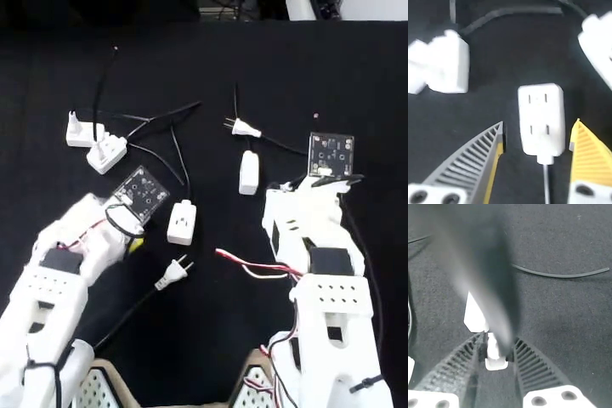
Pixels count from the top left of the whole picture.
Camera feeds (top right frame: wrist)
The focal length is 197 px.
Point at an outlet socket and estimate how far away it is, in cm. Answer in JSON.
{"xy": [541, 117], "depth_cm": 13.4}
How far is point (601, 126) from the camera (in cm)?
14.1
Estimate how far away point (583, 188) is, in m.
0.076
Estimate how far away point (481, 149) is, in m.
0.102
